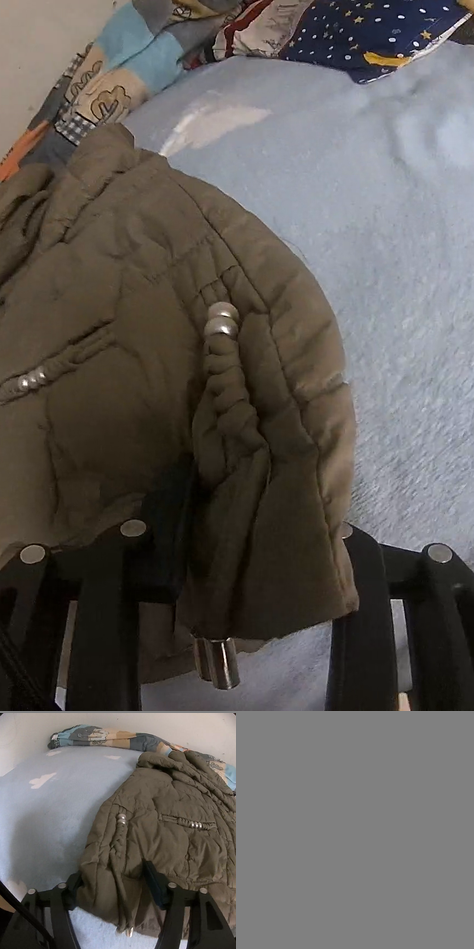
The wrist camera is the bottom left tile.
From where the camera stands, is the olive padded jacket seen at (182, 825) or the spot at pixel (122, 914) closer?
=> The spot at pixel (122, 914), I think.
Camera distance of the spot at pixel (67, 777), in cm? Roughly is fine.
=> Somewhere near 25 cm.
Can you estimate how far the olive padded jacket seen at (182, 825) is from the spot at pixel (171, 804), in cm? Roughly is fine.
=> It's about 4 cm.
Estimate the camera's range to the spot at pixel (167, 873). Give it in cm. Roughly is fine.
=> Maybe 10 cm.
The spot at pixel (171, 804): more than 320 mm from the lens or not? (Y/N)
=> N
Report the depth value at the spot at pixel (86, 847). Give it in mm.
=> 115 mm.
